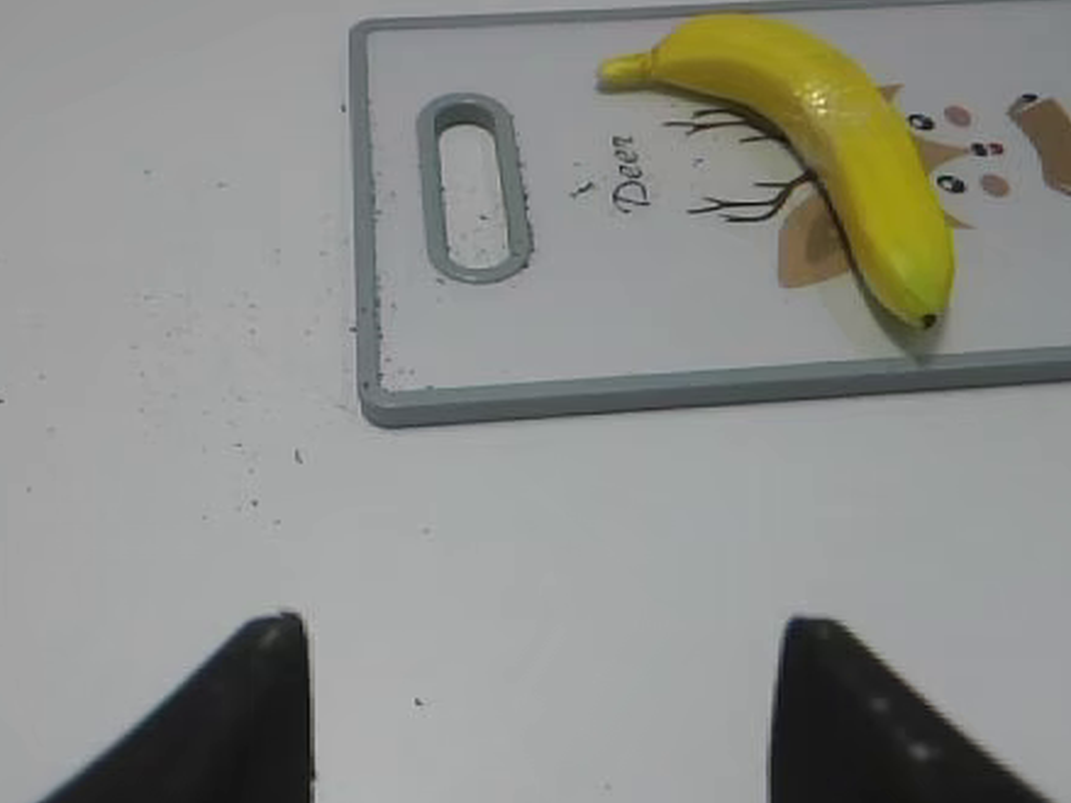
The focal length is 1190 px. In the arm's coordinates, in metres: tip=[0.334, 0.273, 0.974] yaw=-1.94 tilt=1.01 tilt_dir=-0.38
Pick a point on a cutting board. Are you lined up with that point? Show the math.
Cutting board: at (576, 247)
Going straight down, the gripper lands: below the image
Gap right in the image ≈ 0.020 m
Gap up in the image ≈ 0.278 m
Image right, in the arm's axes = (cos(yaw), sin(yaw)) = (cos(-1.94), sin(-1.94)) = (-0.361, -0.933)
Image up, in the arm's axes = (-sin(yaw), cos(yaw)) = (0.933, -0.361)
Move = gap right × image right + gap up × image up = 0.020 × (-0.361, -0.933) + 0.278 × (0.933, -0.361) = (0.252, -0.119) m
New position = tip + move = (0.334, 0.273) + (0.252, -0.119) = (0.586, 0.154) m
Length of the move = √(0.252² + (-0.119)²) = 0.279 m
Lined up (within 0.02 m)? 0.279 ≥ 0.02, so no
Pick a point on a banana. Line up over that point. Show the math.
Banana: at (762, 64)
Going straight down, the gripper lands: below the image
Gap right in the image ≈ 0.094 m
Gap up in the image ≈ 0.353 m
Image right, in the arm's axes = (cos(yaw), sin(yaw)) = (cos(-1.94), sin(-1.94)) = (-0.361, -0.933)
Image up, in the arm's axes = (-sin(yaw), cos(yaw)) = (0.933, -0.361)
Move = gap right × image right + gap up × image up = 0.094 × (-0.361, -0.933) + 0.353 × (0.933, -0.361) = (0.295, -0.215) m
New position = tip + move = (0.334, 0.273) + (0.295, -0.215) = (0.629, 0.058) m
Length of the move = √(0.295² + (-0.215)²) = 0.365 m
Lined up to begin with (within 0.02 m)? 0.365 ≥ 0.02, so no
